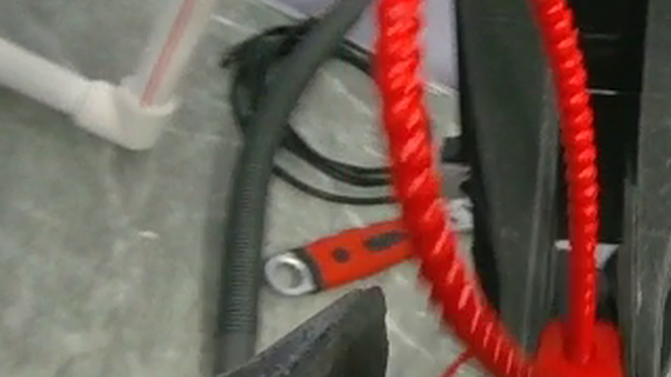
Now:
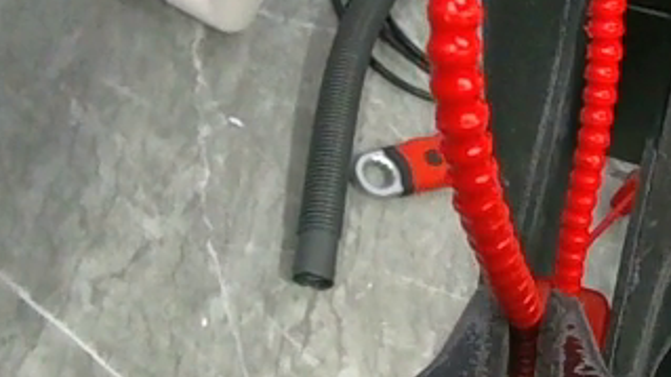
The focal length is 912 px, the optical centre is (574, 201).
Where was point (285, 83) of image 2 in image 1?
[193, 195]
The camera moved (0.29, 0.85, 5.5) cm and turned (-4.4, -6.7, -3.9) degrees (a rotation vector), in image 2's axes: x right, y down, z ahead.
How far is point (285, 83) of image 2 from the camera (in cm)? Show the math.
In image 1: (193, 195)
Lens distortion: small
Corrected for the turn = (193, 195) rotated by (4.4, 6.7, 3.9) degrees = (315, 105)
Disparity in x = 315 - 285 = 30 px
Pixels from centre = 315 - 574 = -259 px
Depth = (focal length * move right - pixels from centre * move ahead) / disparity = (912 * 0.29 - (-259) * 5.5) / 30 = (264.48 - (-1424.5)) / 30 = 1688.98 / 30 = 56.3 cm
